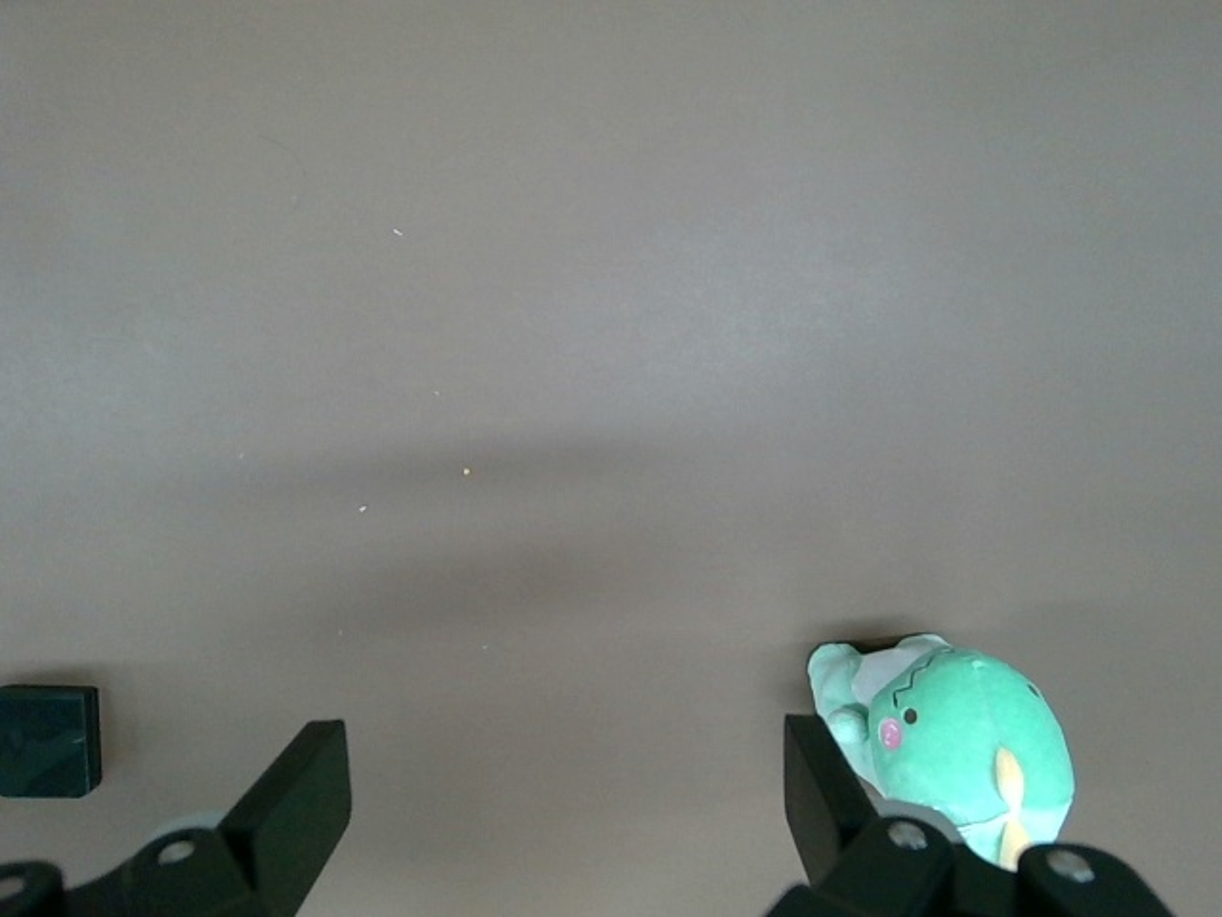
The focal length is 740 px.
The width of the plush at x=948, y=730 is 9.3 cm.
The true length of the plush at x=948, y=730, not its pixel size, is 18.6 cm.
